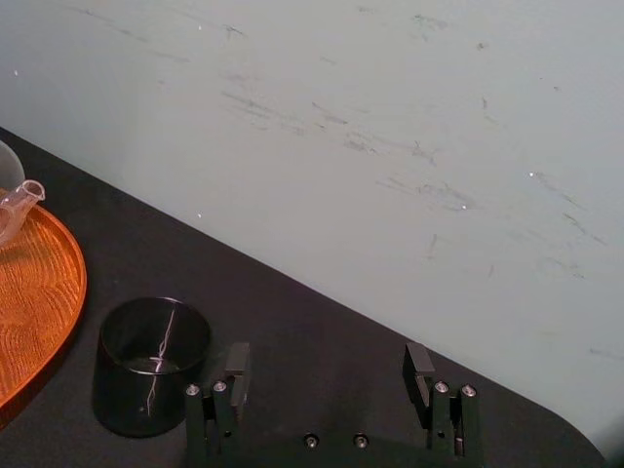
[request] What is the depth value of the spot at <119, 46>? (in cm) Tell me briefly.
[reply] The spot at <119, 46> lies at roughly 41.9 cm from the camera.
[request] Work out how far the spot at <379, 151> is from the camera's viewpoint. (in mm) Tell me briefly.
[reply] In camera coordinates, the spot at <379, 151> has a depth of 372 mm.
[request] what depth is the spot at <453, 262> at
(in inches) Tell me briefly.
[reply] The z-distance from the camera to the spot at <453, 262> is 15.2 in.
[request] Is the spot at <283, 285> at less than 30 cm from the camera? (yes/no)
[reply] no
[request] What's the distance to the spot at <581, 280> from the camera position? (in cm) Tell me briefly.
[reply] Looking through the camera, the spot at <581, 280> is about 35.6 cm away.
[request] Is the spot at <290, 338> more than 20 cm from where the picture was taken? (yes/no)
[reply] yes
